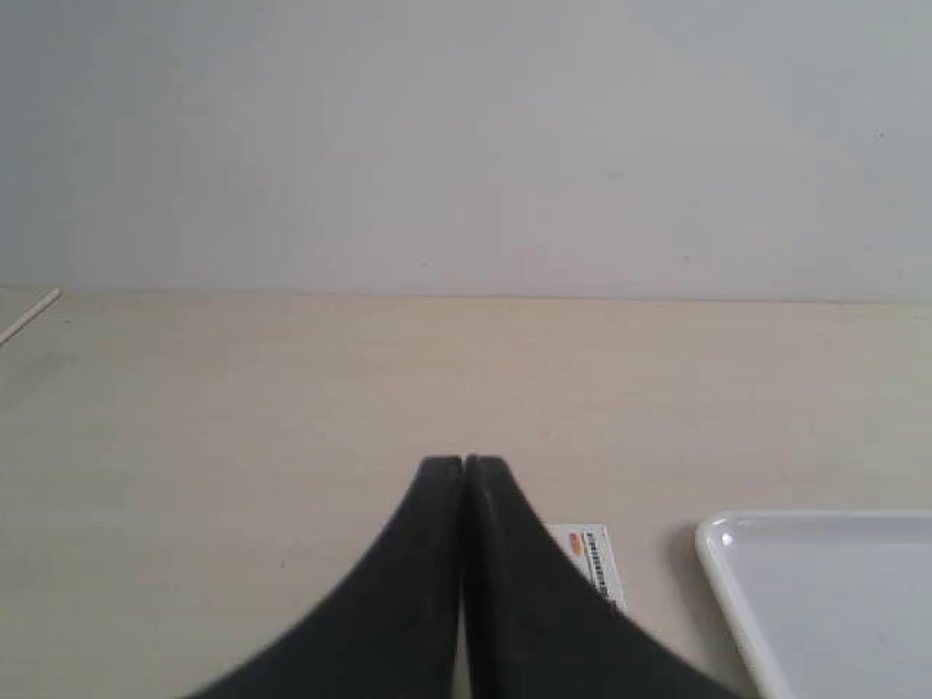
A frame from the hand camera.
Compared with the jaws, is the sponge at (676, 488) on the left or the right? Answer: Not in this picture.
Where in the image can you see the tray? Answer: (727, 559)
